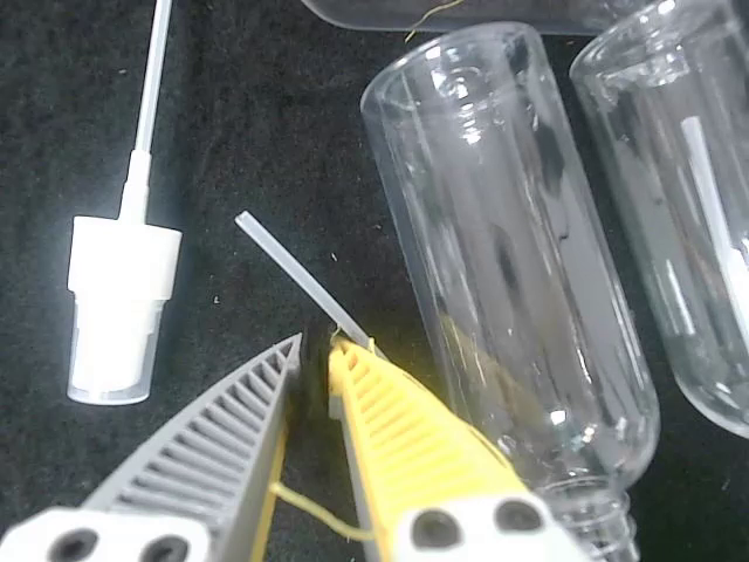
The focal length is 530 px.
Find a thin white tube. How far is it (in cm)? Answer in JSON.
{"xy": [287, 269], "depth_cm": 14.3}
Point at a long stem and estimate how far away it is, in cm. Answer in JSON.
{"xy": [151, 94], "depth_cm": 14.9}
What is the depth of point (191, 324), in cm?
14.2
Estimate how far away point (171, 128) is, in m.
0.149
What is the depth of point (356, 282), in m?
0.142
